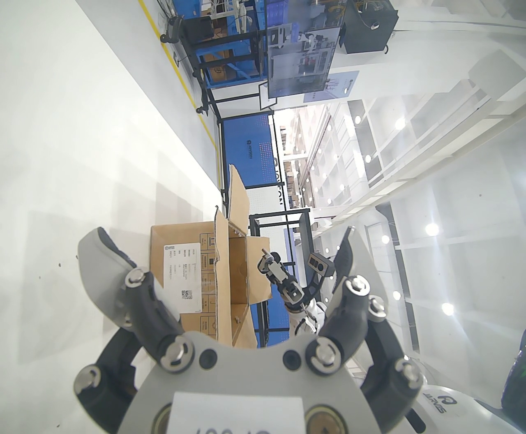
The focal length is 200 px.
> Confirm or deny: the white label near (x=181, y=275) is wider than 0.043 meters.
yes
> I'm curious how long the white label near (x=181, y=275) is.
0.126 meters
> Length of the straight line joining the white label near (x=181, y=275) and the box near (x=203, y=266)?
0.044 meters
